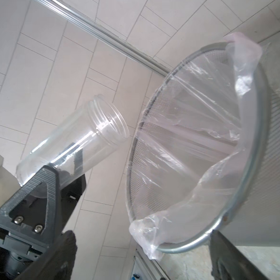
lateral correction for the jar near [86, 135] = Left
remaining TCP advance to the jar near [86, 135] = 0.106 m
